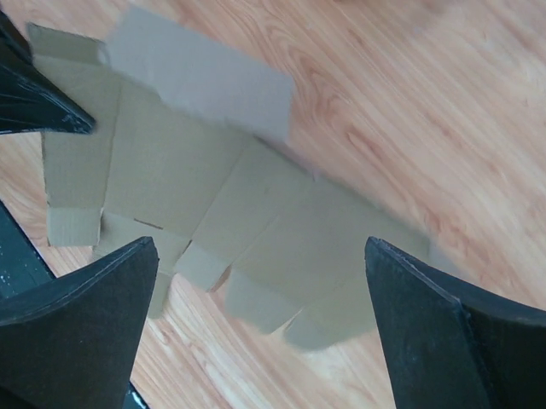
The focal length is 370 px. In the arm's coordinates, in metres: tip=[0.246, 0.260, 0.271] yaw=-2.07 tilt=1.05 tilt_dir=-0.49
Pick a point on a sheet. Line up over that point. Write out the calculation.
Sheet: at (184, 170)
Spot straight below the gripper: (259, 258)
Gap right in the picture ≈ -0.057 m
Gap up in the picture ≈ 0.068 m
Picture right, in the arm's axes = (cos(yaw), sin(yaw)) = (cos(-2.07), sin(-2.07)) = (-0.479, -0.878)
Picture up, in the arm's axes = (-sin(yaw), cos(yaw)) = (0.878, -0.479)
Move = gap right * picture right + gap up * picture up = -0.057 * (-0.479, -0.878) + 0.068 * (0.878, -0.479) = (0.087, 0.017) m
New position = tip + move = (0.246, 0.260) + (0.087, 0.017) = (0.333, 0.277) m
Length of the move = sqrt(0.087^2 + 0.017^2) = 0.089 m
Lined up to begin with (within 0.02 m)? 0.089 >= 0.02, so no
